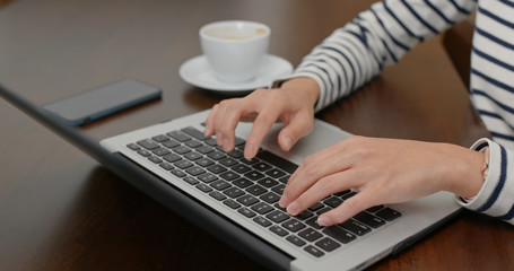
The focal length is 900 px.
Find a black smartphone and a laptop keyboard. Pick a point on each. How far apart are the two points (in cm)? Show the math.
Black smartphone: pixel (103, 101), depth ≈ 106.8 cm
Laptop keyboard: pixel (255, 188), depth ≈ 85.3 cm
Gap across the image ≈ 20.3 cm
Depth gap = 106.8 - 85.3 = 21.5 cm
Total distance = √(gap across the image² + depth gap²) = √(20.3² + 21.5²) = 29.6 cm
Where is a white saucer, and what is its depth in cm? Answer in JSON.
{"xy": [211, 82], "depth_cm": 112.6}
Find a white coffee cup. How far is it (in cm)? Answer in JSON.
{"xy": [235, 49], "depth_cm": 110.8}
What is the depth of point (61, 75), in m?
1.161
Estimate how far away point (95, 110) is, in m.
1.040
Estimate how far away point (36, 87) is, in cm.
111.9
